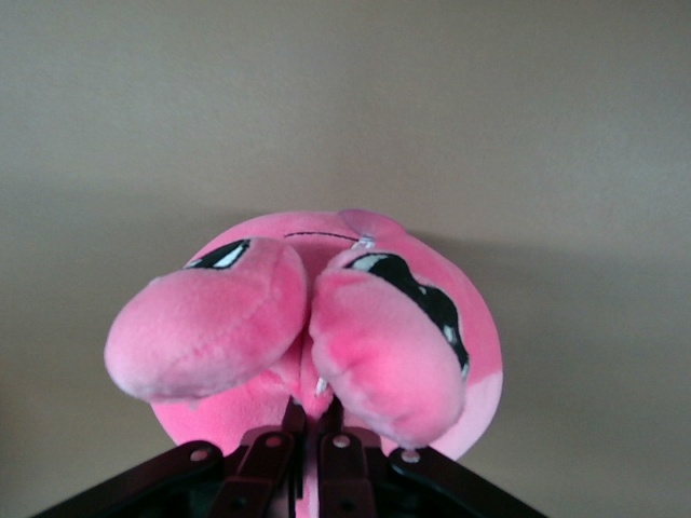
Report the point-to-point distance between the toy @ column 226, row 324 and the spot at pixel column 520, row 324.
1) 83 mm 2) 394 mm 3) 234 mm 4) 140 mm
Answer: 3
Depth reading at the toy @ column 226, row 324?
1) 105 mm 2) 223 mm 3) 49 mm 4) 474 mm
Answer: 1
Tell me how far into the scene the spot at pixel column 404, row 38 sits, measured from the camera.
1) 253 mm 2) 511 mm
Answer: 1
